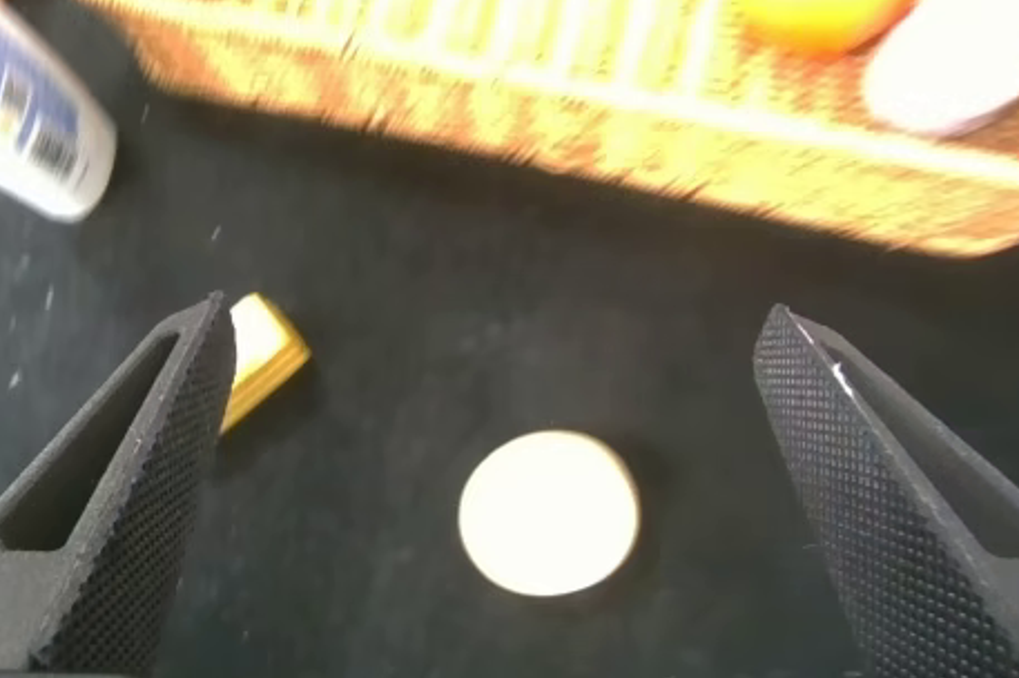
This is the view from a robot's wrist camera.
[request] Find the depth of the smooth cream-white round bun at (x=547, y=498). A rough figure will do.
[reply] Maybe 0.26 m.
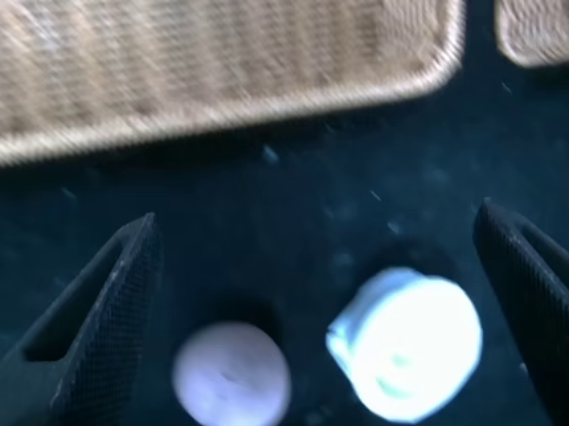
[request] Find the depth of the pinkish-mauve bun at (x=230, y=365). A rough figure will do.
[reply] Maybe 0.24 m.
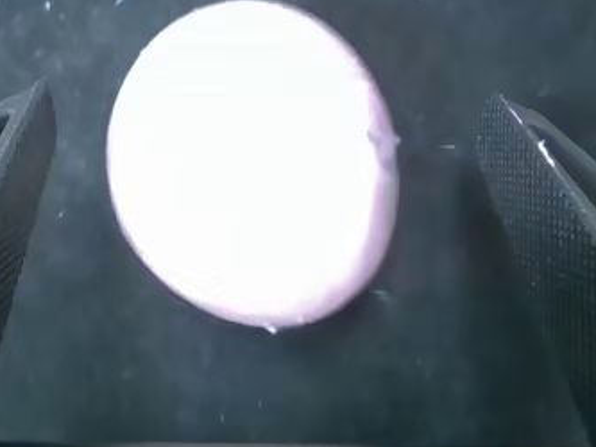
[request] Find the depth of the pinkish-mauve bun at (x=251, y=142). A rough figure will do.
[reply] Maybe 0.11 m.
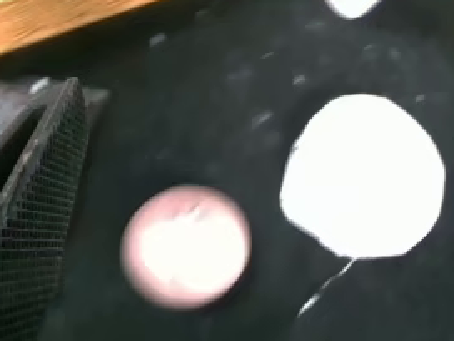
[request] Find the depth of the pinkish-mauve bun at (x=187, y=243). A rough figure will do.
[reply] Maybe 0.28 m.
